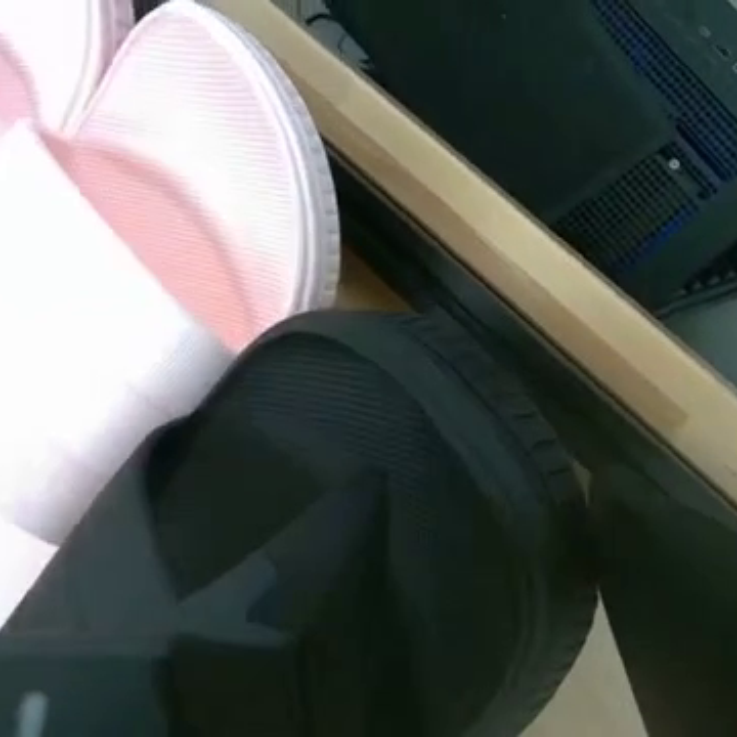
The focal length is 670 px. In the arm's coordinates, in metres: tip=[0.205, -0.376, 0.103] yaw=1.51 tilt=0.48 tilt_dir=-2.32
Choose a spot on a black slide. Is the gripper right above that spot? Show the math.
Black slide: pixel (379, 510)
Spot straight below the gripper: (499, 486)
Error right in the image ~ -0.010 m
Error up in the image ~ 0.001 m
Image right, in the arm's axes = (cos(yaw), sin(yaw)) = (cos(1.51), sin(1.51)) = (0.061, 0.998)
Image up, in the arm's axes = (-sin(yaw), cos(yaw)) = (-0.998, 0.061)
Move = error right * image right + error up * image up = -0.010 * (0.061, 0.998) + 0.001 * (-0.998, 0.061) = (-0.002, -0.010) m
Goal = tip + move = (0.205, -0.376) + (-0.002, -0.010) = (0.203, -0.386) m
Length of the move = sqrt((-0.002)**2 + (-0.010)**2) = 0.010 m
Lined up (within 0.02 m)? 0.010 < 0.02, so yes
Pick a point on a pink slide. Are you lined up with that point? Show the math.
Pink slide: pixel (54, 308)
Spot straight below the gripper: (499, 486)
Error right in the image ~ -0.116 m
Error up in the image ~ 0.031 m
Image right, in the arm's axes = (cos(yaw), sin(yaw)) = (cos(1.51), sin(1.51)) = (0.061, 0.998)
Image up, in the arm's axes = (-sin(yaw), cos(yaw)) = (-0.998, 0.061)
Move = error right * image right + error up * image up = -0.116 * (0.061, 0.998) + 0.031 * (-0.998, 0.061) = (-0.038, -0.114) m
Goal = tip + move = (0.205, -0.376) + (-0.038, -0.114) = (0.167, -0.490) m
Length of the move = sqrt((-0.038)**2 + (-0.114)**2) = 0.120 m
Lined up (within 0.02 m)? 0.120 >= 0.02, so no
